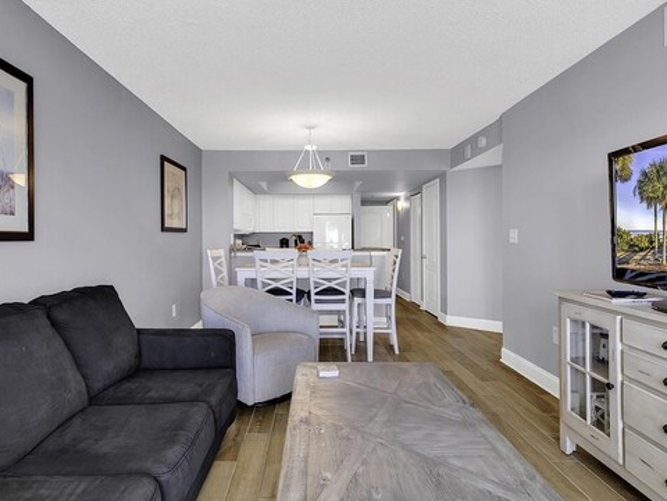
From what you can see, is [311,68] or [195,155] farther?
[195,155]

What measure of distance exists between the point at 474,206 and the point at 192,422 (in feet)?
15.9

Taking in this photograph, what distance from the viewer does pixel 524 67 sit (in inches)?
121

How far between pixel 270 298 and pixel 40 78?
216cm

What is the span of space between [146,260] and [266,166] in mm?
2387

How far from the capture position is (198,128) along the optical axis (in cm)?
449

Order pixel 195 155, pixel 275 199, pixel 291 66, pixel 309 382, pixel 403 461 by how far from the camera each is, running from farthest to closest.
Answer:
pixel 275 199, pixel 195 155, pixel 291 66, pixel 309 382, pixel 403 461

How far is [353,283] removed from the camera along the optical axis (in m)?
5.15

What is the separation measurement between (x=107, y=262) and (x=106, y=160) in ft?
2.39

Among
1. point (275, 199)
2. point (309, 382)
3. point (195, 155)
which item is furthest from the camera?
point (275, 199)

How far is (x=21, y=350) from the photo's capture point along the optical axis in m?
1.52

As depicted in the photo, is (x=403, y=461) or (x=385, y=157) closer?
(x=403, y=461)

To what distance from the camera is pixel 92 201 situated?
2.72 meters

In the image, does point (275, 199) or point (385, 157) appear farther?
point (275, 199)

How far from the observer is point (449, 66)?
9.95 feet

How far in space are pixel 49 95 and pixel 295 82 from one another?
1.69 m

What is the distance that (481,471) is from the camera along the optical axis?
1310mm

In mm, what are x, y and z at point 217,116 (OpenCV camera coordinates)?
(-1146, -1318, 4057)

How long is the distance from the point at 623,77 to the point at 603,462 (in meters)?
2.13

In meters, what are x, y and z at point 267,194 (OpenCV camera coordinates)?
(-1.28, -1.08, 8.03)

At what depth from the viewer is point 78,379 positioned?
1793mm

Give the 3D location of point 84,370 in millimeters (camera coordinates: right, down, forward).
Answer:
(-1163, 558, 1905)

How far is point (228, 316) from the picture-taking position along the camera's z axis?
2.85m
